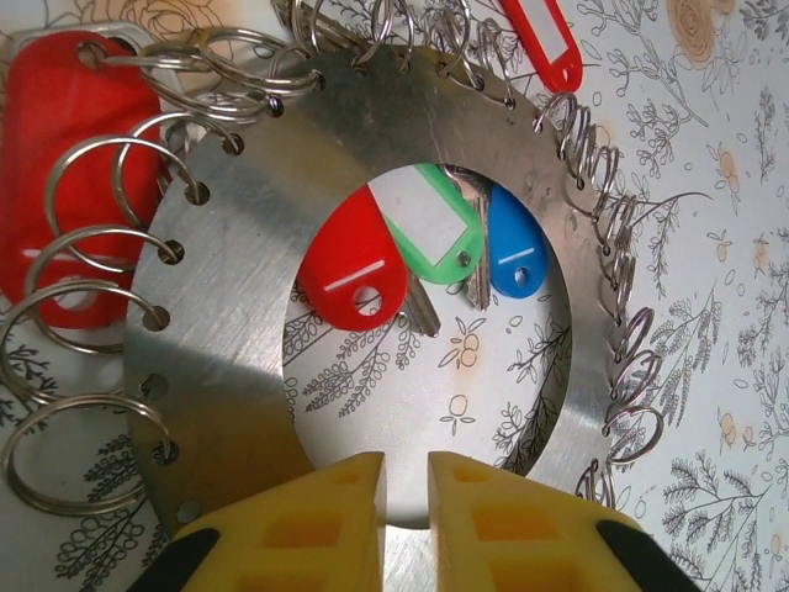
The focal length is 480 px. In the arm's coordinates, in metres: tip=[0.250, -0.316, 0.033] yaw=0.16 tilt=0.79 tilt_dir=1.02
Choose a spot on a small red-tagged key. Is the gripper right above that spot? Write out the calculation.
Small red-tagged key: at (351, 255)
Where the gripper would land: (363, 457)
Offset right in the image ≈ -0.008 m
Offset up in the image ≈ 0.044 m
Image right, in the arm's axes = (cos(yaw), sin(yaw)) = (cos(0.16), sin(0.16)) = (0.987, 0.159)
Image up, in the arm's axes = (-sin(yaw), cos(yaw)) = (-0.159, 0.987)
Move = offset right × image right + offset up × image up = -0.008 × (0.987, 0.159) + 0.044 × (-0.159, 0.987) = (-0.015, 0.042) m
Goal = tip + move = (0.250, -0.316) + (-0.015, 0.042) = (0.235, -0.274) m
Length of the move = √((-0.015)² + 0.042²) = 0.045 m
Lined up (within 0.02 m)? 0.045 ≥ 0.02, so no
